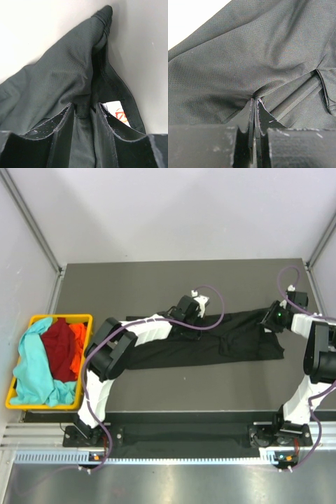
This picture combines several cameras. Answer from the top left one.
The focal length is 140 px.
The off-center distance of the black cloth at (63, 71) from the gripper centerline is 2.1cm to the left.
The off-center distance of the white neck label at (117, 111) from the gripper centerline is 3.2cm to the right.
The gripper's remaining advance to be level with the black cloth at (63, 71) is 2.1cm.
